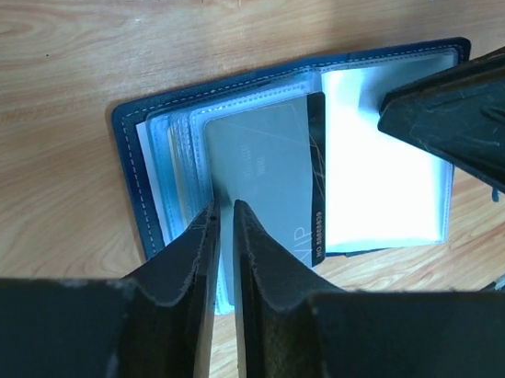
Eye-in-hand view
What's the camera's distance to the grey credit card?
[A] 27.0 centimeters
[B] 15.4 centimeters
B

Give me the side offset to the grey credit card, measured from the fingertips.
1.6 centimeters to the right

